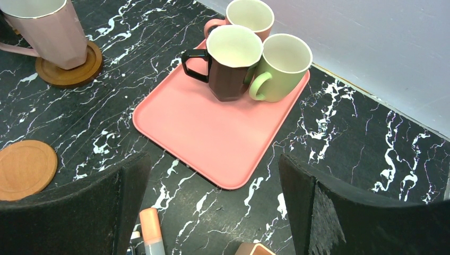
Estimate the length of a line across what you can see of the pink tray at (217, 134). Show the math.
True span ≈ 22.0 cm
Edge pixels: (171, 72), (274, 135)
Span in the image = √((274 − 171)² + (135 − 72)²) = 121 px
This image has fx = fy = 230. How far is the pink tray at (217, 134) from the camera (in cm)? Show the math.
Distance = focal length × true span ÷ span in the image = 230 × 22.0 ÷ 121 = 41.8 cm
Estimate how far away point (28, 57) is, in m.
0.416
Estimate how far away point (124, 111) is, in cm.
39.4
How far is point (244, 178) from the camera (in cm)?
36.6
